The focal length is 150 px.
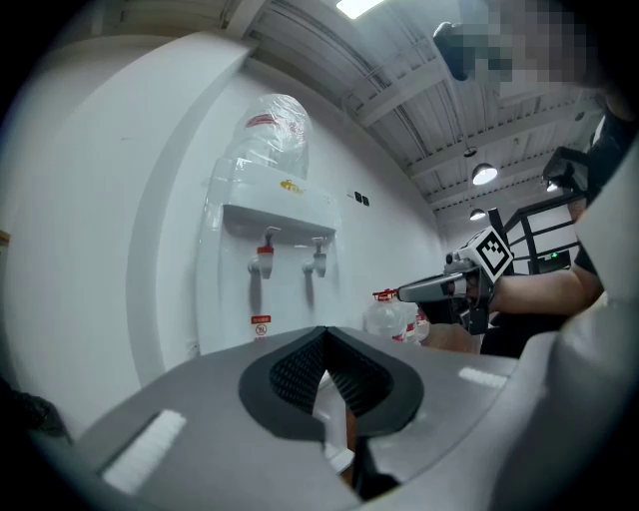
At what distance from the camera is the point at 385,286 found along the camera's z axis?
1361 millimetres

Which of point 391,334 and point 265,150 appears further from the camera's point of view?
point 391,334

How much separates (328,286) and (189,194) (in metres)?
0.699

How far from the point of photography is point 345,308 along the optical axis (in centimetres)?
34.5

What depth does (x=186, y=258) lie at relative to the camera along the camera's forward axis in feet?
1.527

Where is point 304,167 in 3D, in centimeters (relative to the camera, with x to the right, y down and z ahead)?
(-5.7, -27.3, 42.5)

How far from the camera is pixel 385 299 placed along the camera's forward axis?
957mm

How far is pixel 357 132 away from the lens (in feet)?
5.761

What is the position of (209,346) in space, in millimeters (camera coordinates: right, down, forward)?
(-153, 125, 156)

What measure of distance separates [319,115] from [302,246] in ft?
5.699

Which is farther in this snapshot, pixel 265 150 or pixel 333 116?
pixel 333 116

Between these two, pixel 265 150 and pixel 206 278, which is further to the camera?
pixel 265 150

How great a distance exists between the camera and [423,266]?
7.808 ft

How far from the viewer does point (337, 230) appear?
1.223ft

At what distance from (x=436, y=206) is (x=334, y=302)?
5.897 meters

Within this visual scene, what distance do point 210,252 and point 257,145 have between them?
0.309 meters

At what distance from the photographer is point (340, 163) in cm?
128.9
